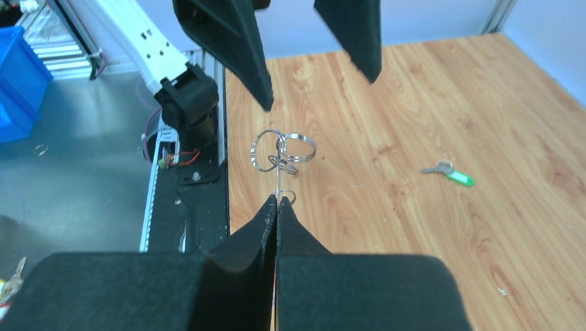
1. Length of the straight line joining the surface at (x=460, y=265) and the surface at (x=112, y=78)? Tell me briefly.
Around 0.785 meters.
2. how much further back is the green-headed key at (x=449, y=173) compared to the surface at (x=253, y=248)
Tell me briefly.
Around 0.412 meters deeper.
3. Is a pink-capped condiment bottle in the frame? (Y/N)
N
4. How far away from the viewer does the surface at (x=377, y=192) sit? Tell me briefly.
About 0.484 meters from the camera.
